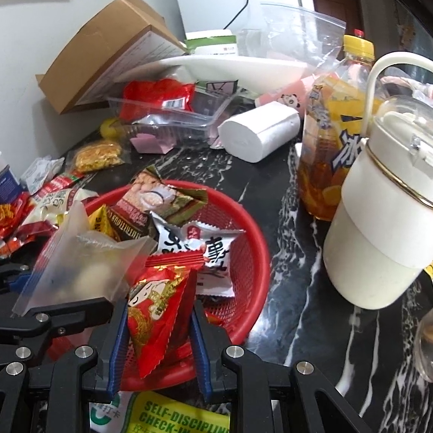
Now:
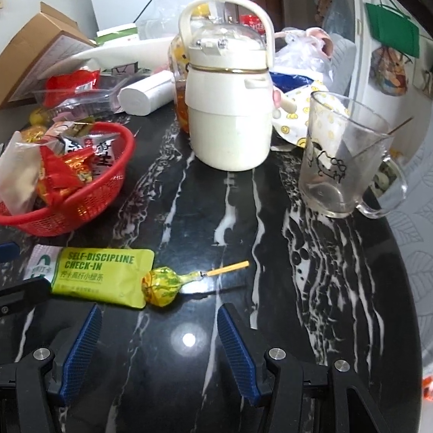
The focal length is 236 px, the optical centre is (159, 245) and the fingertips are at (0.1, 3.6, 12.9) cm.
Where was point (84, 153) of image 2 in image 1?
[188, 261]
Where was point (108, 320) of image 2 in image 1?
out of view
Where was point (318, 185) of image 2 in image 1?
out of view
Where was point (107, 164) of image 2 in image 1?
[218, 275]
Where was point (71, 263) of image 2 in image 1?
[149, 416]
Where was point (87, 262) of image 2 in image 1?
[171, 423]
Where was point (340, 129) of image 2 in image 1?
out of view
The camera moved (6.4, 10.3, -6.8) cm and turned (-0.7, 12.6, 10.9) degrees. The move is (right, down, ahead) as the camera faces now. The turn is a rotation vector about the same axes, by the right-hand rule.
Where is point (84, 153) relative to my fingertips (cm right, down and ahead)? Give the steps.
Same point in image 1: (188, 261)
Lens distortion: too large to triangulate
Depth ≈ 22.1 cm
Right of the camera ≈ -7.7 cm
Down from the camera ≈ -9.4 cm
Offset = (right, down, depth) - fingertips = (-7.7, -9.4, 22.1) - (0.1, 3.6, 12.9) = (-7.8, -13.0, 9.2) cm
If I closed now, would that point be between the fingertips? no
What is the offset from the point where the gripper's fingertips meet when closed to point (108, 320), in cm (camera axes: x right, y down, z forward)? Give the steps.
Same point in image 1: out of view, so can't triangulate
Depth ≈ 17.1 cm
Right of the camera ≈ -3.9 cm
Down from the camera ≈ 5.8 cm
Offset = (right, down, depth) - fingertips = (-3.9, 5.8, 17.1) - (0.1, 3.6, 12.9) = (-4.0, 2.2, 4.2) cm
If I closed now, would that point be between the fingertips? no
